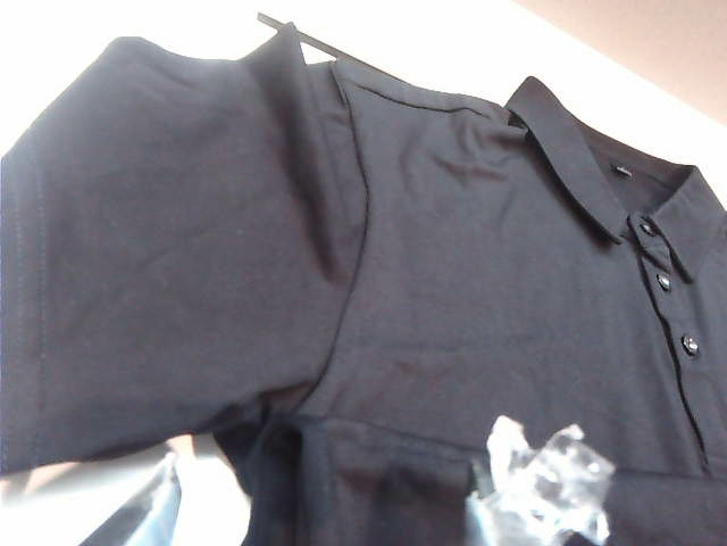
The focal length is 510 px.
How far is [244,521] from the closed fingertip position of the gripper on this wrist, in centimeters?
7.5

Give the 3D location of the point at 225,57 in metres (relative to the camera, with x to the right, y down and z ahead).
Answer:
(-0.071, -0.104, 0.249)

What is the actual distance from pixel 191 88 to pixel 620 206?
0.901 feet

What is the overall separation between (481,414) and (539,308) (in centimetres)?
7.6

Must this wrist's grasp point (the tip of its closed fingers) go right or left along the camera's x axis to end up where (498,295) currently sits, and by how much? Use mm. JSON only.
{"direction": "right", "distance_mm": 70}

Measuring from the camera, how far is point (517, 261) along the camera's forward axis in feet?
0.895

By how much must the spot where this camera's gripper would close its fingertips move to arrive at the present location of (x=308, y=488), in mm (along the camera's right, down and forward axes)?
(-11, 30, 69)

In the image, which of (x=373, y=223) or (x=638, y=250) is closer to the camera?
(x=373, y=223)

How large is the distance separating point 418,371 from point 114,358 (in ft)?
0.358

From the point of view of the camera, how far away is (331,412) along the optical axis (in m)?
0.180

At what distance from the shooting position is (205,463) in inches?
6.19

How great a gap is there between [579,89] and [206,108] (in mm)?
326

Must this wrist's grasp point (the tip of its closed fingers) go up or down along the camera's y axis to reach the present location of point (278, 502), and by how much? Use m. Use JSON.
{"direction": "down", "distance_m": 0.033}

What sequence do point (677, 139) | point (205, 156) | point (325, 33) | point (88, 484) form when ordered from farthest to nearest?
1. point (677, 139)
2. point (325, 33)
3. point (205, 156)
4. point (88, 484)

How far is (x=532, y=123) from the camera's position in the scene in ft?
1.094

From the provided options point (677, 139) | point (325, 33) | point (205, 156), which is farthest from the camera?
point (677, 139)

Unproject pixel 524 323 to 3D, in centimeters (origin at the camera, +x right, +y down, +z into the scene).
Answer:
(7.3, 2.4, 25.0)

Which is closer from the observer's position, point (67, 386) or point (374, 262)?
point (67, 386)

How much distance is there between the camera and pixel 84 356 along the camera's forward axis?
156 millimetres

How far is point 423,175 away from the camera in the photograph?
0.273 m

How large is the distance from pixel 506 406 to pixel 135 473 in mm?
142

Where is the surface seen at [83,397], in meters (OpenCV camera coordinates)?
(-0.083, 0.035, 0.149)

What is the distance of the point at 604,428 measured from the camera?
0.785 feet

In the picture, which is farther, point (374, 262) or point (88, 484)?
point (374, 262)

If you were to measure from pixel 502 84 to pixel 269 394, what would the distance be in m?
0.289

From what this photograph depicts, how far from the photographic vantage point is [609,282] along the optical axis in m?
0.303

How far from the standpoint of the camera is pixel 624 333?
28.4 centimetres
